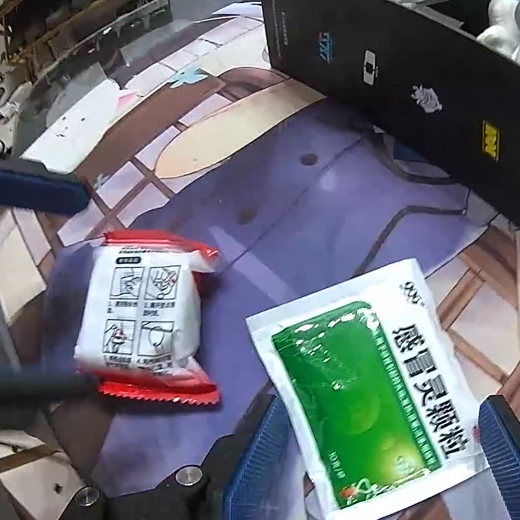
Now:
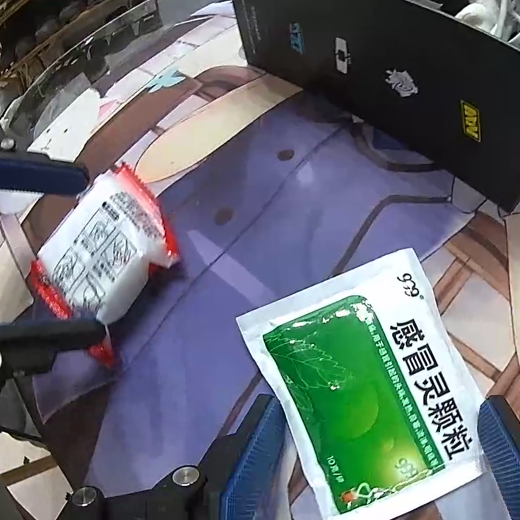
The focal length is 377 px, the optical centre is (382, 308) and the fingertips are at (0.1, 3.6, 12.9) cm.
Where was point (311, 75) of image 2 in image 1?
[335, 84]
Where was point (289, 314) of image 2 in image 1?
[297, 317]
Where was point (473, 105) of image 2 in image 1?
[494, 125]
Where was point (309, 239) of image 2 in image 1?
[332, 242]
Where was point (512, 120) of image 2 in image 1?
out of view
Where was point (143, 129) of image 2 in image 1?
[165, 123]
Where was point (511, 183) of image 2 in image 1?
out of view
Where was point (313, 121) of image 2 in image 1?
[336, 128]
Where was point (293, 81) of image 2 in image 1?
[316, 88]
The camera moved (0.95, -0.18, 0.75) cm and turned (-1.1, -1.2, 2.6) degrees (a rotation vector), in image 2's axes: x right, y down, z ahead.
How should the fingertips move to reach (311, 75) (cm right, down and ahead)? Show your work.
Same point in image 1: (335, 84)
Lens distortion: too large to triangulate
Estimated depth ≈ 15.4 cm
Right of the camera ≈ -3.5 cm
Down from the camera ≈ -11.3 cm
Offset = (right, down, depth) − fingertips = (-3.5, -11.3, 15.4) − (0.1, 3.6, 12.9) = (-3.6, -14.9, 2.5) cm
Is that point where the fingertips would close? no
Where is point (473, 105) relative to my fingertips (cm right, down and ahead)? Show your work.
Same point in image 1: (494, 125)
Lens distortion: large, but it has little effect on this depth
With the camera's turn undone = (494, 125) rotated by (1.1, 1.2, -2.6) degrees = (495, 110)
Parallax in x = 495 − 473 = 22 px
Pixels from centre = 495 − 382 = 113 px
Depth = (focal length × move right − pixels from centre × move ahead) / parallax = (377 × 0.95 − 113 × 0.75) / 22 = (358.15 − 84.75) / 22 = 273.4 / 22 = 12.4 cm
Right of the camera ≈ 3.4 cm
Down from the camera ≈ -7.7 cm
Offset = (right, down, depth) − fingertips = (3.4, -7.7, 12.4) − (0.1, 3.6, 12.9) = (3.3, -11.3, -0.5) cm
Is that point where the fingertips would close? no
